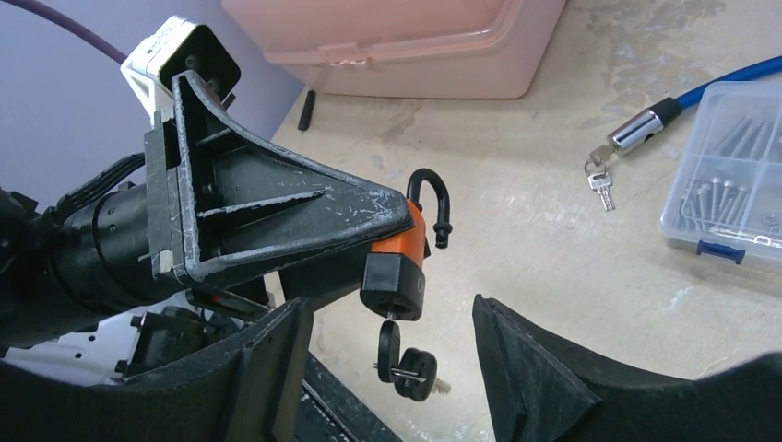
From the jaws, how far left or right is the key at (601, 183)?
right by 19.4 centimetres
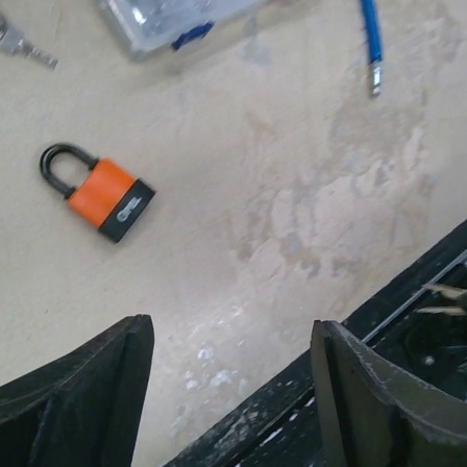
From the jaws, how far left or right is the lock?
left by 8.7 centimetres
